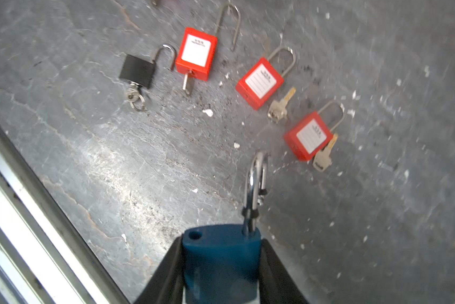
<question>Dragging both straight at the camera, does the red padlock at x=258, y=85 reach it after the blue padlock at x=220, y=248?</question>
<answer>yes</answer>
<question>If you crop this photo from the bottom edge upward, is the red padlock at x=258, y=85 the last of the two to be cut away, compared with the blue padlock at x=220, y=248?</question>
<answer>yes</answer>
